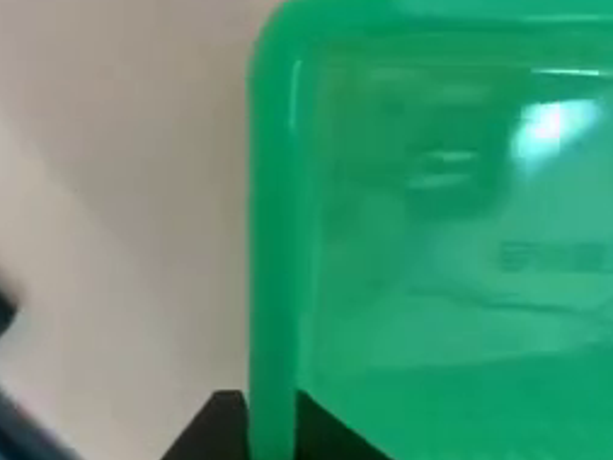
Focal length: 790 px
What's the z-distance of the point at <551, 163> from the camera? Round it.
6 inches
Of the point at <534, 410> and the point at <117, 76>, which lies nearer to the camera?
the point at <117, 76>
The point at <434, 163> — depth? Round it.
6 inches
Between the point at <434, 163> and the point at <502, 403>, what's the distance? Round it.
2 inches
What is the distance between the point at <534, 410> and the point at <551, 163>, measured point to point? Round it.
2 inches
